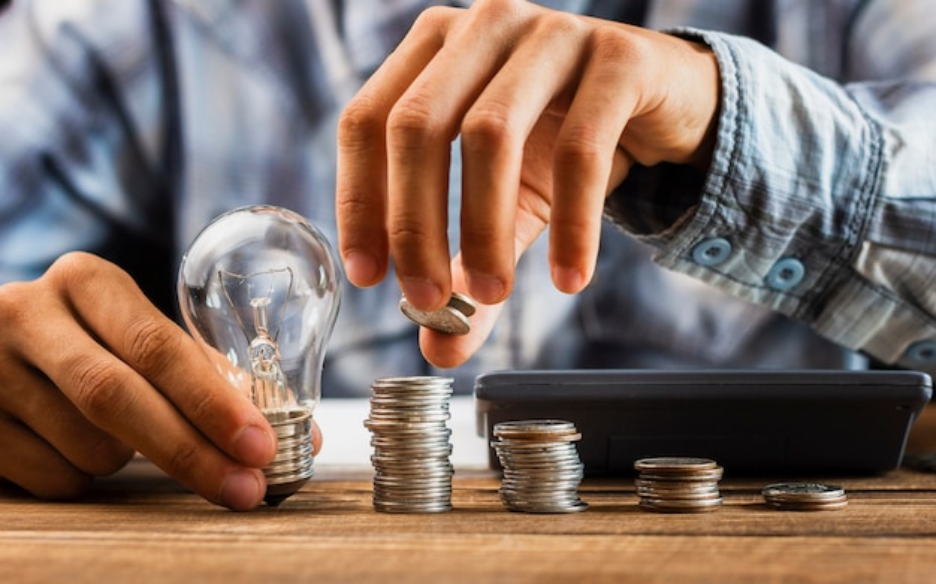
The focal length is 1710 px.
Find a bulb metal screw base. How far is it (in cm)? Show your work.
Location: (289, 454)
Edges: (281, 502), (296, 409)
Size in pixels = √((296 − 281)² + (502 − 409)²) = 94 px
Physical size ≈ 2.9 cm
Distance = focal length × physical size ÷ size in pixels = 1710 × 2.9 ÷ 94 = 52.8 cm
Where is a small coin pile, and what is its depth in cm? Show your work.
Location: (411, 444)
Edges: (408, 377), (413, 511)
Size in pixels = √((413 − 408)² + (511 − 377)²) = 134 px
Physical size ≈ 4.2 cm
Distance = focal length × physical size ÷ size in pixels = 1710 × 4.2 ÷ 134 = 53.6 cm
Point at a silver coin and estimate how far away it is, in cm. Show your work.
Location: (675, 465)
Edges: (634, 465), (716, 463)
Size in pixels = √((716 − 634)² + (465 − 463)²) = 82 px
Physical size ≈ 2.5 cm
Distance = focal length × physical size ÷ size in pixels = 1710 × 2.5 ÷ 82 = 52.1 cm
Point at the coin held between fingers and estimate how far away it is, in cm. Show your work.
Location: (443, 315)
Edges: (399, 309), (470, 315)
Size in pixels = √((470 − 399)² + (315 − 309)²) = 71 px
Physical size ≈ 2.3 cm
Distance = focal length × physical size ÷ size in pixels = 1710 × 2.3 ÷ 71 = 55.4 cm
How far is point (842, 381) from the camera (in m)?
0.579
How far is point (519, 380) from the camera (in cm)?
58.1
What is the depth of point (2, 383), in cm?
58.6
